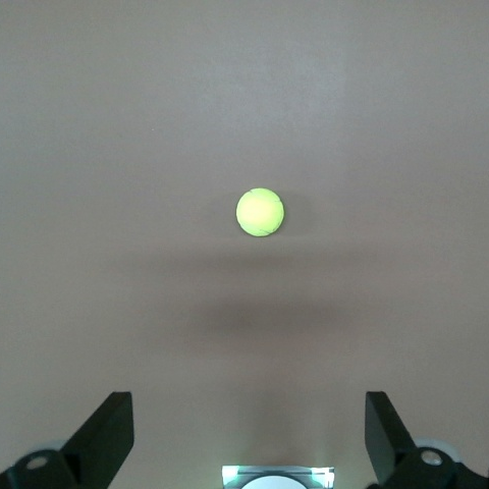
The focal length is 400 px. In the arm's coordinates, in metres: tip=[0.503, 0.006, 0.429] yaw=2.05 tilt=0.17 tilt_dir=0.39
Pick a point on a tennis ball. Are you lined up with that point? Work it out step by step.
Tennis ball: pixel (259, 209)
Where the gripper would land: (271, 223)
Offset right in the picture ≈ -0.017 m
Offset up in the picture ≈ 0.020 m
Picture right, in the arm's axes = (cos(yaw), sin(yaw)) = (cos(2.05), sin(2.05)) = (-0.461, 0.887)
Picture up, in the arm's axes = (-sin(yaw), cos(yaw)) = (-0.887, -0.461)
Move = offset right · picture right + offset up · picture up = -0.017 · (-0.461, 0.887) + 0.020 · (-0.887, -0.461) = (-0.010, -0.024) m
New position = tip + move = (0.503, 0.006) + (-0.010, -0.024) = (0.493, -0.018) m
Length of the move = √((-0.010)² + (-0.024)²) = 0.026 m
Lined up (within 0.02 m)? 0.026 ≥ 0.02, so no
